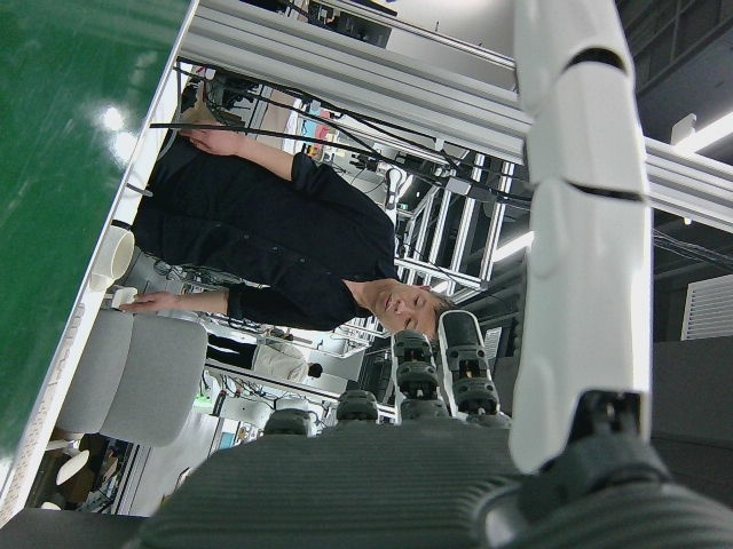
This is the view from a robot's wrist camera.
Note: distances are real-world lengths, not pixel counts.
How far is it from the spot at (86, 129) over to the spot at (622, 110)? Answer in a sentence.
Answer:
As the crow flies, the spot at (86, 129) to the spot at (622, 110) is 0.26 meters.
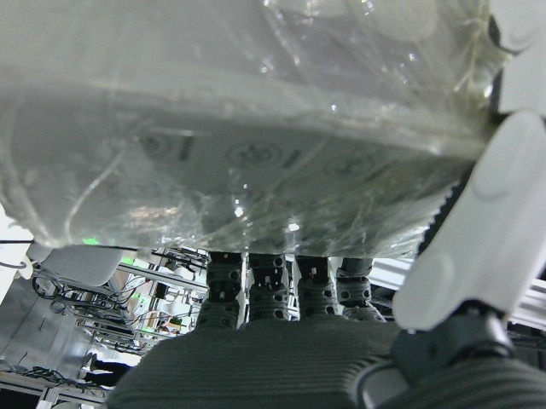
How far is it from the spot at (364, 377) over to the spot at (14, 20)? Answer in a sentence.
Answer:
As the crow flies, the spot at (364, 377) to the spot at (14, 20) is 0.11 meters.
